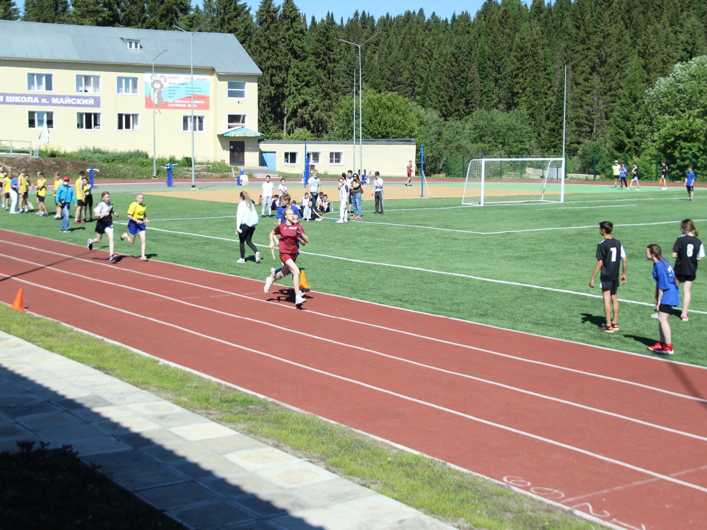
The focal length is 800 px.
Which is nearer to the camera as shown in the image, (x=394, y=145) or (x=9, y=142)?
(x=9, y=142)

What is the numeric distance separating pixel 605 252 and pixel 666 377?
2.96 m

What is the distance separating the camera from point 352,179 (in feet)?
106

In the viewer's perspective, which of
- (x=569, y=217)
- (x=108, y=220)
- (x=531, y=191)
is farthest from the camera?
(x=531, y=191)

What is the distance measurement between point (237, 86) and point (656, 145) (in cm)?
3842

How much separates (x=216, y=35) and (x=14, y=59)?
62.3 ft

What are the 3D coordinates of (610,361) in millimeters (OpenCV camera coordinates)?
(3672, 1385, 11382)

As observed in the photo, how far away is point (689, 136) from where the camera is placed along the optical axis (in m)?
69.6

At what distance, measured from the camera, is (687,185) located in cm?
4314

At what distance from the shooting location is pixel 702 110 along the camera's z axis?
2748 inches

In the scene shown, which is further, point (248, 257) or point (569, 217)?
point (569, 217)

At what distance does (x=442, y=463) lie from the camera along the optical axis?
743 cm

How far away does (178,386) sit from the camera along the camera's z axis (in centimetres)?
961

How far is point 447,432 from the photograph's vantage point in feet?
27.6

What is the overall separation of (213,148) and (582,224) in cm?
4836

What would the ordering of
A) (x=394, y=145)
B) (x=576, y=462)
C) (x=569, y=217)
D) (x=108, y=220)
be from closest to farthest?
(x=576, y=462), (x=108, y=220), (x=569, y=217), (x=394, y=145)

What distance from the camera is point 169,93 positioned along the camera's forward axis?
70.9m

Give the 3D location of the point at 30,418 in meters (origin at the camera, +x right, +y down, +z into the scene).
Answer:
(-3.17, 1.51, 7.84)

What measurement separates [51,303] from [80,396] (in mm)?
7064

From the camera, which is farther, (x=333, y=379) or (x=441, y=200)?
(x=441, y=200)

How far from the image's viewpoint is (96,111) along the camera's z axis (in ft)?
228

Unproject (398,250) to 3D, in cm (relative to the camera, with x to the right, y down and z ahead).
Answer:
(133, -44, 2332)

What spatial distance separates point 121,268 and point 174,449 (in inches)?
522
